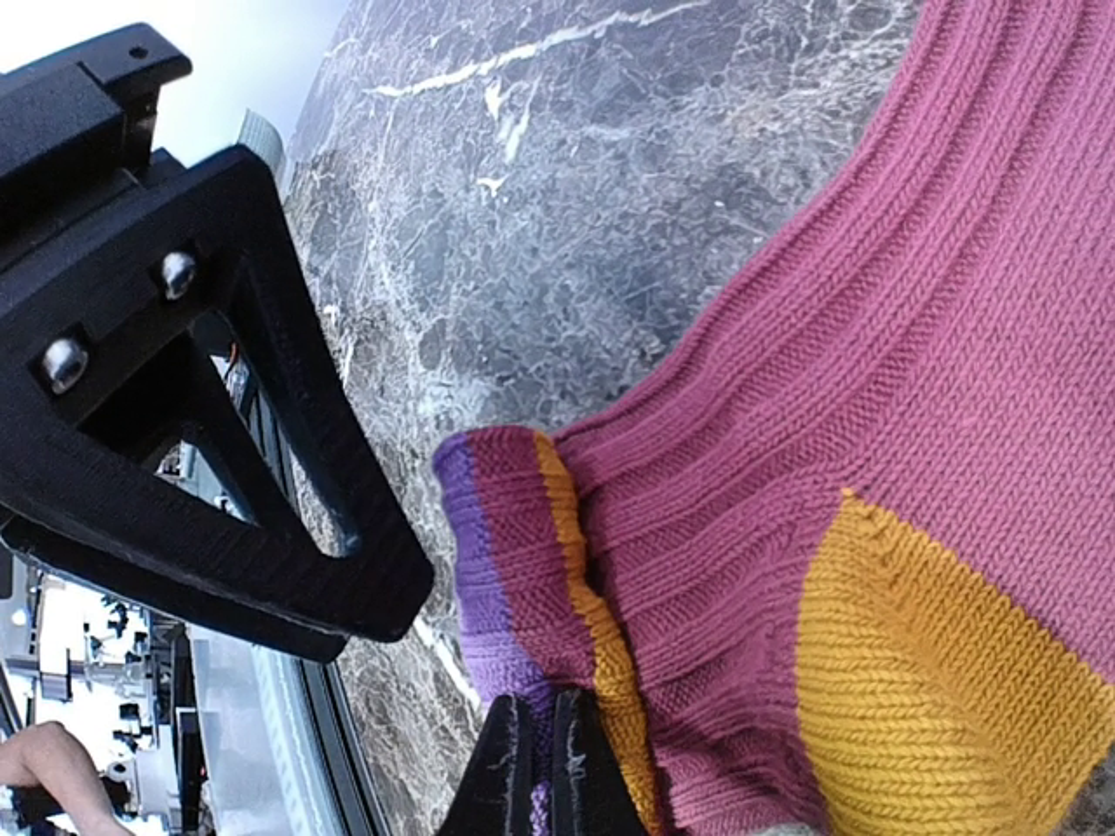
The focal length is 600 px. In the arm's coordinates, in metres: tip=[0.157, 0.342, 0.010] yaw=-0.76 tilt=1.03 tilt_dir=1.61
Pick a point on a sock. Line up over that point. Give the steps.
Sock: pixel (842, 518)
Where the gripper would land: (574, 713)
Offset right in the picture ~ 0.050 m
Offset up in the picture ~ 0.033 m
Picture right, in the arm's axes = (cos(yaw), sin(yaw)) = (cos(-0.76), sin(-0.76)) = (0.725, -0.689)
Picture up, in the arm's axes = (-sin(yaw), cos(yaw)) = (0.689, 0.725)
Move = offset right * picture right + offset up * picture up = 0.050 * (0.725, -0.689) + 0.033 * (0.689, 0.725) = (0.059, -0.011) m
Goal = tip + move = (0.157, 0.342) + (0.059, -0.011) = (0.216, 0.331) m
Length of the move = sqrt(0.059**2 + (-0.011)**2) = 0.060 m
Lined up before the move (within 0.02 m)? 0.060 >= 0.02, so no
